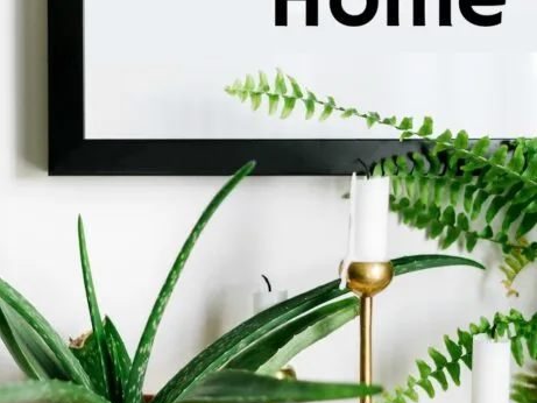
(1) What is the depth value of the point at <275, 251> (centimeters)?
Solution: 118.0 cm
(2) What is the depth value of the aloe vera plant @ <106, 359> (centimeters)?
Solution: 109.3 cm
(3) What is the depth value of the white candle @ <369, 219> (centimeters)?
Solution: 106.6 cm
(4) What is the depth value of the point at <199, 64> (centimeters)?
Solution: 115.6 cm
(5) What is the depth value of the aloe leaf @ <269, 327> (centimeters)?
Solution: 107.2 cm
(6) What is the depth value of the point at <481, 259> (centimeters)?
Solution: 118.1 cm
